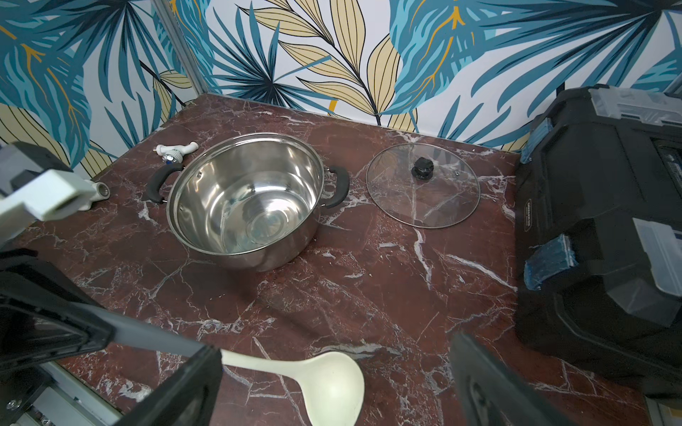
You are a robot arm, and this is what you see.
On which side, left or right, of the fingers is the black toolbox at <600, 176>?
right
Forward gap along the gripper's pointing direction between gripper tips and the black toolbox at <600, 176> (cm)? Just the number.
22.0
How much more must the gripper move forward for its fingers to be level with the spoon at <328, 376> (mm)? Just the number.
98
